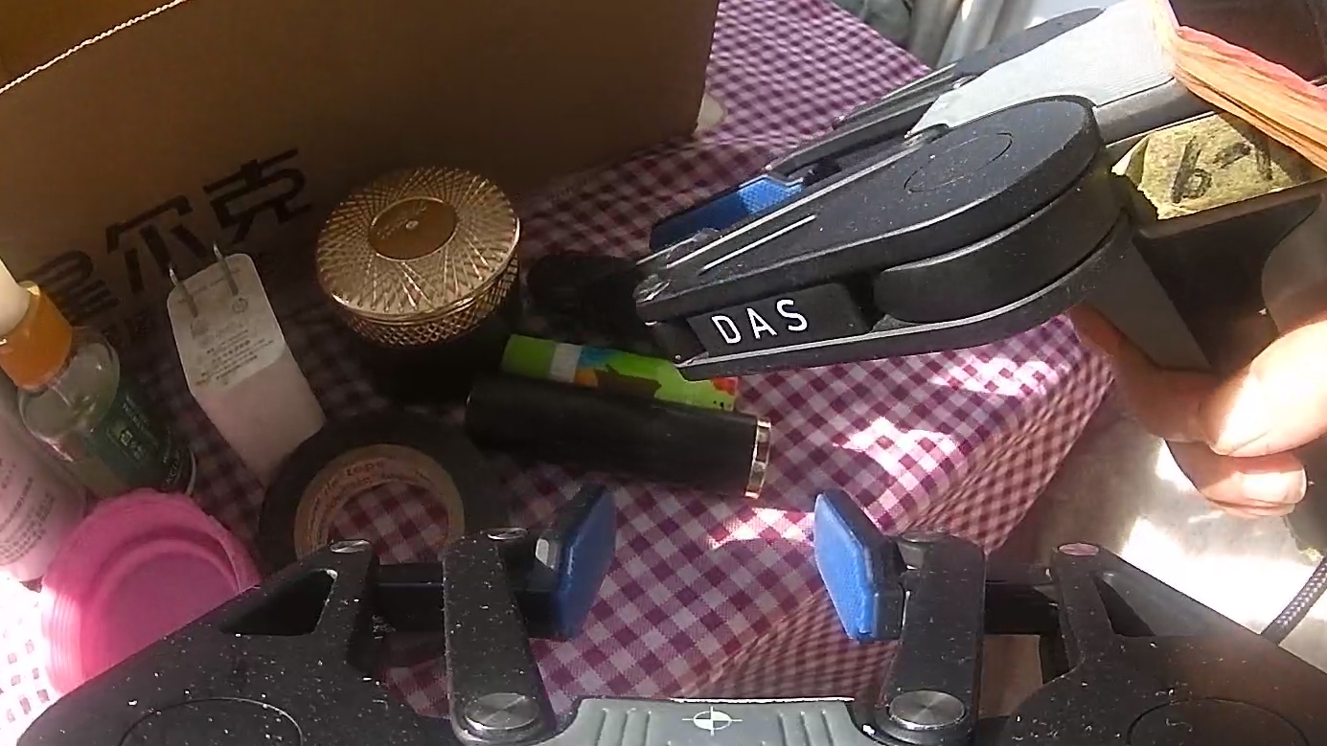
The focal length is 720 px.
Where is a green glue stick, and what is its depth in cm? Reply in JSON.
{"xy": [529, 357], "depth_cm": 18.3}
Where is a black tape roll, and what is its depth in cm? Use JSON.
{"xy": [375, 448], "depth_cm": 16.0}
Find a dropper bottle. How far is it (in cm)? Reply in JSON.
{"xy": [129, 457], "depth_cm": 12.6}
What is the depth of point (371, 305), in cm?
15.3
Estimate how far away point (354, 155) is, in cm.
17.9
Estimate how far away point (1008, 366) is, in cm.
21.9
